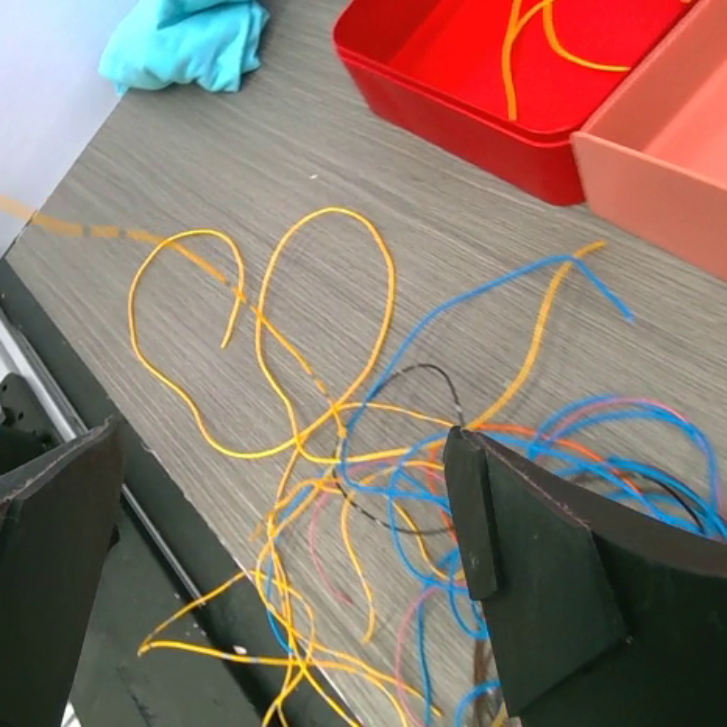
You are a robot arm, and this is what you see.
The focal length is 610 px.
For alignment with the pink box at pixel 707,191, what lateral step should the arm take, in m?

0.158 m to the right

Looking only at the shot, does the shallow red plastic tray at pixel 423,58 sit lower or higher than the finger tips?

Higher

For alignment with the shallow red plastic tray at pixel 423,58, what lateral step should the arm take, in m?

0.086 m to the right

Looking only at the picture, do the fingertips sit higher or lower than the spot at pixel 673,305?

Lower

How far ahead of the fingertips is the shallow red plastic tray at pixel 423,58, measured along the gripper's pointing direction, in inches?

13.3 in

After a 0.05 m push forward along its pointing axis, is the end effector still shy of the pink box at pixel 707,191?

Yes

